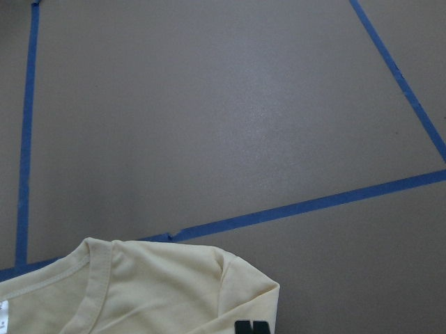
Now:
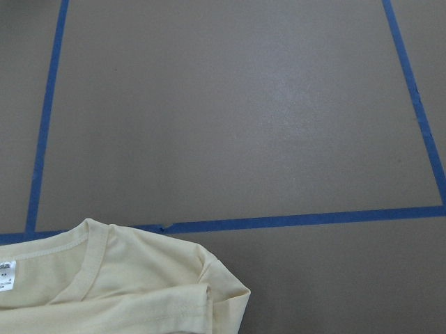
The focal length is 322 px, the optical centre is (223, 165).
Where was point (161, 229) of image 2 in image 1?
[169, 238]
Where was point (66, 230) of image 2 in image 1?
[63, 256]
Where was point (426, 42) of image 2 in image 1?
[394, 25]
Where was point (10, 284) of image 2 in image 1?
[4, 327]
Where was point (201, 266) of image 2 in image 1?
[219, 268]
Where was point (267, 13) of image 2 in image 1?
[240, 17]
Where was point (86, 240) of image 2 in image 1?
[88, 262]
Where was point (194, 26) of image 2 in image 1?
[170, 36]
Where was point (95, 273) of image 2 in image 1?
[102, 297]
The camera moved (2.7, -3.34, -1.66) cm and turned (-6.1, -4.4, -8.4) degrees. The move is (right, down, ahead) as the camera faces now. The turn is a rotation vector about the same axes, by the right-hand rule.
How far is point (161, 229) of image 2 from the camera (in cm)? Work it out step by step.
Same point in image 1: (169, 238)
Lens distortion: small
Without the rotation = (169, 238) rotated by (6.1, 4.4, 8.4) degrees = (187, 196)
Shift in y = 196 − 229 = -33 px
Pixels from centre = 196 − 165 = 31 px
Depth = (focal length × move down − pixels from centre × move ahead) ÷ shift = (322 × (-3.34) − 31 × (-1.66)) ÷ (-33) = (-1075.48 − (-51.46)) ÷ (-33) = -1024.02 ÷ (-33) = 31.0 cm
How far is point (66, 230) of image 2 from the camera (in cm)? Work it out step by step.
Same point in image 1: (63, 256)
Lens distortion: small
Without the rotation = (63, 256) rotated by (6.1, 4.4, 8.4) degrees = (87, 197)
Shift in y = 197 − 230 = -33 px
Pixels from centre = 197 − 165 = 32 px
Depth = (focal length × move down − pixels from centre × move ahead) ÷ shift = (322 × (-3.34) − 32 × (-1.66)) ÷ (-33) = (-1075.48 − (-53.12)) ÷ (-33) = -1022.36 ÷ (-33) = 31.0 cm
